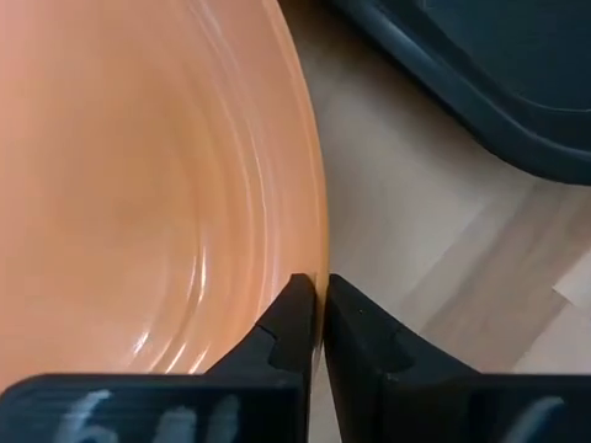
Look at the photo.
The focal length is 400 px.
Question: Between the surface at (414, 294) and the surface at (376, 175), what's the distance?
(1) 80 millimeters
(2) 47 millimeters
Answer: (2)

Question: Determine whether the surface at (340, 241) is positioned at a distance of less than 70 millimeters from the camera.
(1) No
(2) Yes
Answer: (1)

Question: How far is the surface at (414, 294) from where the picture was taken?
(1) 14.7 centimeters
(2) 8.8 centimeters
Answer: (1)

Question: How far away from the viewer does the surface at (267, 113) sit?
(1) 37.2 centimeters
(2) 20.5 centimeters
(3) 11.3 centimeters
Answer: (3)

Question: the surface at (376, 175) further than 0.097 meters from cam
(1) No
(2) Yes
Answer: (2)

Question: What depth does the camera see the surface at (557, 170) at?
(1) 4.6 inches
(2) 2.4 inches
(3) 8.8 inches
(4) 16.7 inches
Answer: (1)

